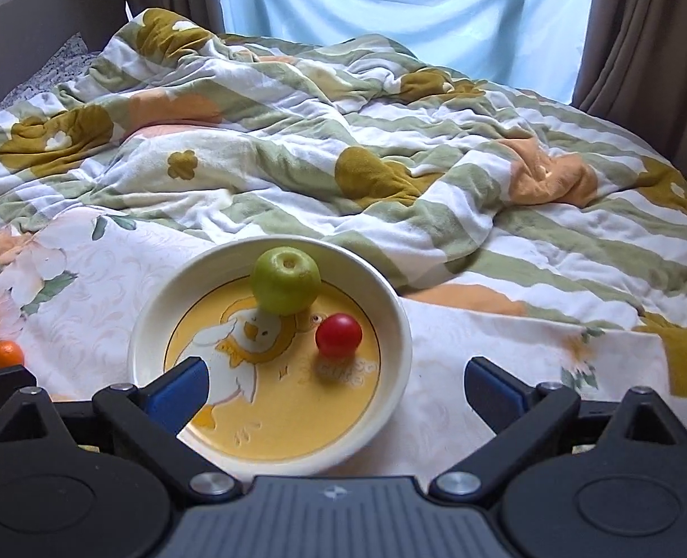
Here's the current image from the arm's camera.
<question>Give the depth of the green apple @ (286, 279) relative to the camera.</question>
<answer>That's 29.0 centimeters.</answer>
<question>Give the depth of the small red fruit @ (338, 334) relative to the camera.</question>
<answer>That's 28.4 centimeters.</answer>
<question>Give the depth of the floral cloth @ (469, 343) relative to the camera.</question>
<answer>That's 31.8 centimeters.</answer>
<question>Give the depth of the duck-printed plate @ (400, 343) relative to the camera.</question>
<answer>That's 27.5 centimeters.</answer>
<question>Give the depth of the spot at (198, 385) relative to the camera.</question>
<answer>That's 12.0 centimeters.</answer>
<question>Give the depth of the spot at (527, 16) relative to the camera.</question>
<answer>That's 103.9 centimeters.</answer>
